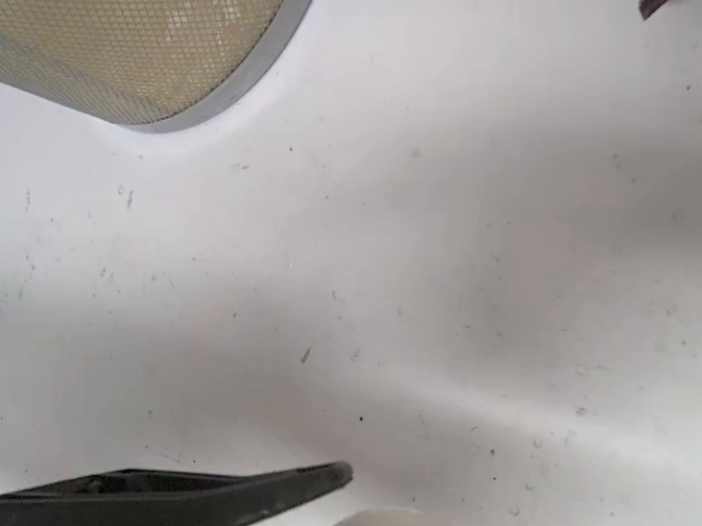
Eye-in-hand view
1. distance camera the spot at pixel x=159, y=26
Maybe 321 mm.
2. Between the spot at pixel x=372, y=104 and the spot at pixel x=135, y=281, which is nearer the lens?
Going with the spot at pixel x=372, y=104.
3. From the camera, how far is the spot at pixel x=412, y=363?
Around 297 mm.
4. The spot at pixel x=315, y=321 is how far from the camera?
The spot at pixel x=315, y=321 sits about 328 mm away.
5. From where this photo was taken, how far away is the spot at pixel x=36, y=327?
Around 441 mm.
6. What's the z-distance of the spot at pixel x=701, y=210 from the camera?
That's 247 mm.
